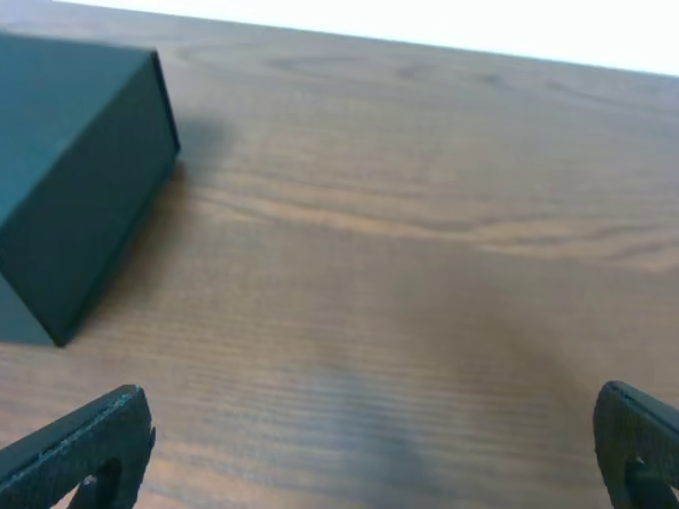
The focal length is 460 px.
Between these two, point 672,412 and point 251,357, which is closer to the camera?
point 672,412

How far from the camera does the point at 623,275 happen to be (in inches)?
11.94

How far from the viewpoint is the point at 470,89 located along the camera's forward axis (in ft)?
1.55

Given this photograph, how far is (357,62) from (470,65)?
130 mm

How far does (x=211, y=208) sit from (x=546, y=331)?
237mm

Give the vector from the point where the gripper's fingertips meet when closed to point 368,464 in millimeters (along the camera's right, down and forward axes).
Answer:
(9, 64, 120)

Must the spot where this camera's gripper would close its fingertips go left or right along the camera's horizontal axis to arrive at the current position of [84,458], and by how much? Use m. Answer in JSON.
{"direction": "left", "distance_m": 0.048}

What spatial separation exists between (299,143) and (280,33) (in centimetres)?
22.9

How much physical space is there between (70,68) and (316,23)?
356 millimetres

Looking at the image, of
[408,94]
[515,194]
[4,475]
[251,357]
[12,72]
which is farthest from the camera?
[408,94]

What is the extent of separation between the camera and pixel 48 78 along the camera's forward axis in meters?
0.28

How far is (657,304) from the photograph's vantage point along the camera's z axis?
287 millimetres

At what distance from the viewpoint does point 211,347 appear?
255 mm

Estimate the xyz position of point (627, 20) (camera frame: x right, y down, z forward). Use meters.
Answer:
(0.331, -0.269, 0.503)

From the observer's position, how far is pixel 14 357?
246mm

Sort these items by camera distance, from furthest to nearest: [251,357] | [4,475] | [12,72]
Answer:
1. [12,72]
2. [251,357]
3. [4,475]

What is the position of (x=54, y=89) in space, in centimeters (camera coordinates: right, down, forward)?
(-16.1, -9.4, 26.8)

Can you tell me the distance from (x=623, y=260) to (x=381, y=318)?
18.3 centimetres

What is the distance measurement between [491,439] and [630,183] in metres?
0.28

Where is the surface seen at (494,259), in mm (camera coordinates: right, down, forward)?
(106, 3, 308)

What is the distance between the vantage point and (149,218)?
320 millimetres

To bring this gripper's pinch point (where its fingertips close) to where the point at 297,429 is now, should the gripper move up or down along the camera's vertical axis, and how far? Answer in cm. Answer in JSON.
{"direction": "down", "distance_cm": 5.1}

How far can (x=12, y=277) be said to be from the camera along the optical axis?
0.21 meters

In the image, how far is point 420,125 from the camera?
41.9 centimetres

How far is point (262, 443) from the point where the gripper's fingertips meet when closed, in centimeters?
14.3

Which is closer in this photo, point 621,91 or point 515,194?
point 515,194
